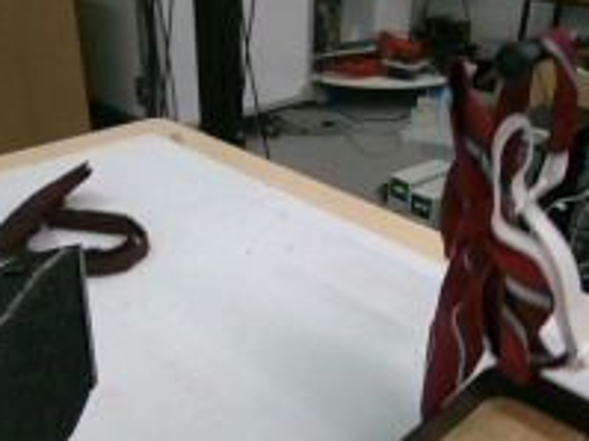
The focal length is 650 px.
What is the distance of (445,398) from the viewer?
0.287 metres

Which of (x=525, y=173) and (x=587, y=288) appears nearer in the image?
(x=525, y=173)

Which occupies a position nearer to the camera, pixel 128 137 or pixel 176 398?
pixel 176 398

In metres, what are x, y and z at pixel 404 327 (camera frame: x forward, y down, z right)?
(0.392, 0.065, 0.067)

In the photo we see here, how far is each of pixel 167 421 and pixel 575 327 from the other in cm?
19.6

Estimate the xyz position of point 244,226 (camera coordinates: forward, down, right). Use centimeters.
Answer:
(51.0, 0.5, -4.0)

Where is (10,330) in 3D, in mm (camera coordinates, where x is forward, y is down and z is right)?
(70, 12, -32)

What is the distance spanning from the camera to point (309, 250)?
0.478m

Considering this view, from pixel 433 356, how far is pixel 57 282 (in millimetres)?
236

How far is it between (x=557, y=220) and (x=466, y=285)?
4.946 ft

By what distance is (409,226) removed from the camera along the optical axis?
54.9cm

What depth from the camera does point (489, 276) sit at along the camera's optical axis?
0.818ft

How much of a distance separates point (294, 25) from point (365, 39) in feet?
2.246

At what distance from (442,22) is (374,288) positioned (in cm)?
312.3

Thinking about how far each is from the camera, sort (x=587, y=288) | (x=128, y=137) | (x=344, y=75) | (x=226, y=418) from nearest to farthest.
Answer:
(x=226, y=418) < (x=128, y=137) < (x=587, y=288) < (x=344, y=75)

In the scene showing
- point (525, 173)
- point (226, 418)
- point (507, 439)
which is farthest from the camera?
point (226, 418)

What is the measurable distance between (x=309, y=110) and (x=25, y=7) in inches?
52.30

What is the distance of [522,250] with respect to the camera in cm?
24.6

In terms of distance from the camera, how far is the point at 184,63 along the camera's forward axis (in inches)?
63.85

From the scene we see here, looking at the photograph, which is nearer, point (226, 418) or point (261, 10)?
point (226, 418)

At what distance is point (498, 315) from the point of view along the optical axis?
9.54 inches

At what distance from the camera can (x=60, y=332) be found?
0.084m

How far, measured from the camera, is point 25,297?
0.075m
